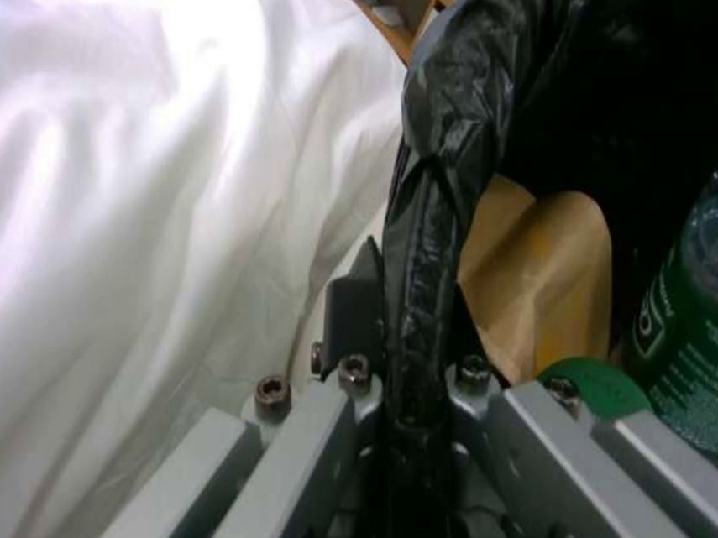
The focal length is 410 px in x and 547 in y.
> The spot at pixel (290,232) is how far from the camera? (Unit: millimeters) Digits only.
243
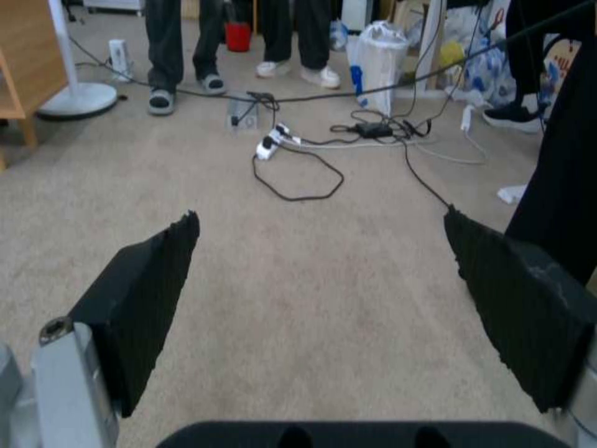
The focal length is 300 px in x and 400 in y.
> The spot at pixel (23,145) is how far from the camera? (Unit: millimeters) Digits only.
1096
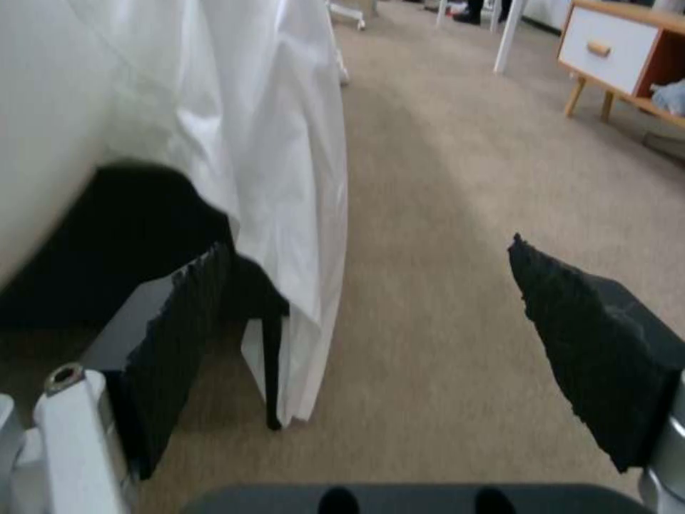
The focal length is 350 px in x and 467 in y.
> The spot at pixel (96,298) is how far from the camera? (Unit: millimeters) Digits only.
392
